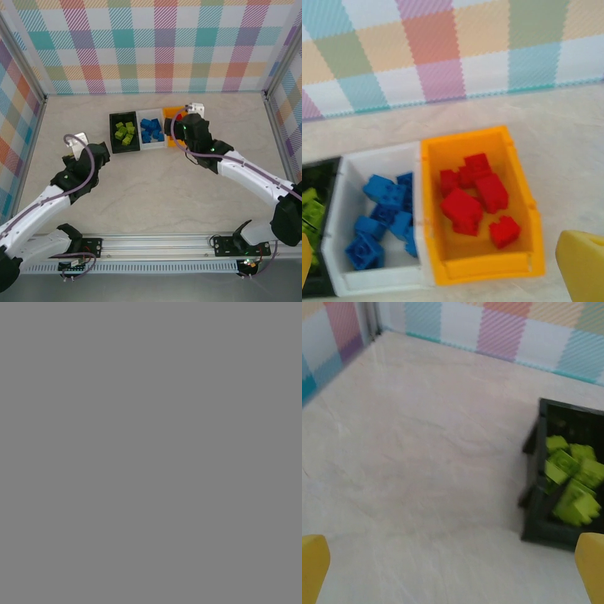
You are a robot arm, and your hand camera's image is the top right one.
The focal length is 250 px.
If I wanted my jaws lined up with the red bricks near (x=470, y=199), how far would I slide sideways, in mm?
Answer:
49 millimetres right
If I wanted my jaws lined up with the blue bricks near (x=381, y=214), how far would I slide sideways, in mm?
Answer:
71 millimetres left
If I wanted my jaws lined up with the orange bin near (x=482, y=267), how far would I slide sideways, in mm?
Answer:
56 millimetres right
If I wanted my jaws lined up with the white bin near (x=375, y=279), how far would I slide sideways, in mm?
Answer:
64 millimetres left
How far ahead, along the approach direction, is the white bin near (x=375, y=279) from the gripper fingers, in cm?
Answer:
~12 centimetres
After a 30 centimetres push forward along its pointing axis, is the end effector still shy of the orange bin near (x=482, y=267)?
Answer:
No
